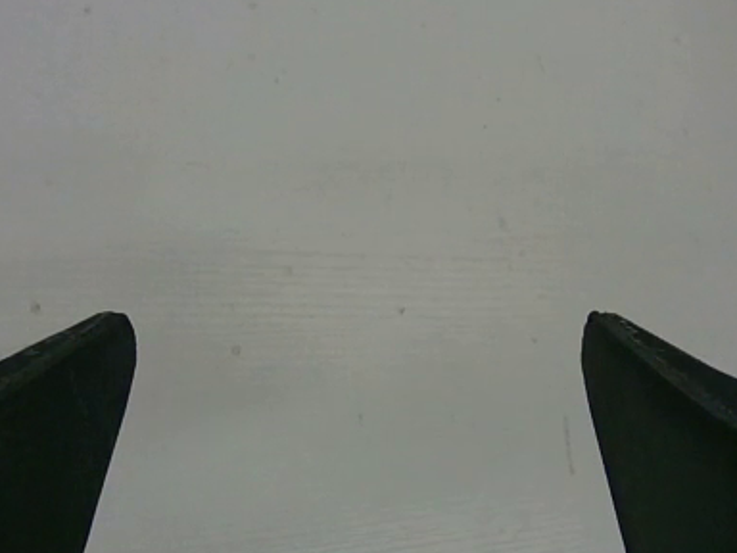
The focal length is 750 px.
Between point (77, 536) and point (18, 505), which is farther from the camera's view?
point (77, 536)

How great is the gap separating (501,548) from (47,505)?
29.1 centimetres

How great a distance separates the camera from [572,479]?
38.2 centimetres

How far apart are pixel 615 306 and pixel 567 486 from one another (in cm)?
10.2

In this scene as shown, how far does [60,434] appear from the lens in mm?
119

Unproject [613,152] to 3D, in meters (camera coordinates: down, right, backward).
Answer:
(-0.072, 0.143, -0.432)

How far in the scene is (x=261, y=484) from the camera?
34.6 centimetres

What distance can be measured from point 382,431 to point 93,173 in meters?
0.184

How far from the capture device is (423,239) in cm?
39.1

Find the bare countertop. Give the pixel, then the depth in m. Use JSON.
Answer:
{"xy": [342, 158], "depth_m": 0.389}

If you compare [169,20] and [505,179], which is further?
[505,179]

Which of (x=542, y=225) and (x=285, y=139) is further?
(x=542, y=225)

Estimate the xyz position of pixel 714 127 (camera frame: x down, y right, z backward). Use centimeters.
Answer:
(-9.2, 21.5, -45.5)

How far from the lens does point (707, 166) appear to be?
0.448 meters

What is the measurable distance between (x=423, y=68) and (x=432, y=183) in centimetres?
6.7

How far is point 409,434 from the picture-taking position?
36.8cm

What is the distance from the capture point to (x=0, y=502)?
10.2 centimetres

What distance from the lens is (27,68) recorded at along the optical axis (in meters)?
0.357
